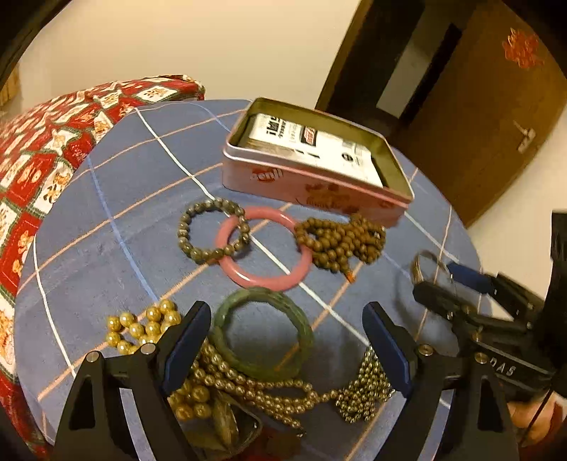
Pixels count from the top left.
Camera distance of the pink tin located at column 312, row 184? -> 7.5 in
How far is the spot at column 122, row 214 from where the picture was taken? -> 5.9 in
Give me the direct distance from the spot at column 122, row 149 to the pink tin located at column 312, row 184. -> 8.7 in
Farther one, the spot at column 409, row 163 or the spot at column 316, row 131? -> the spot at column 409, row 163
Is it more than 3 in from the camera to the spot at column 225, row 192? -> yes
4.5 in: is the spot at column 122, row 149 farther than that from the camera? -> yes
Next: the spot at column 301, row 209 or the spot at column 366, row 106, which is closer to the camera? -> the spot at column 301, row 209
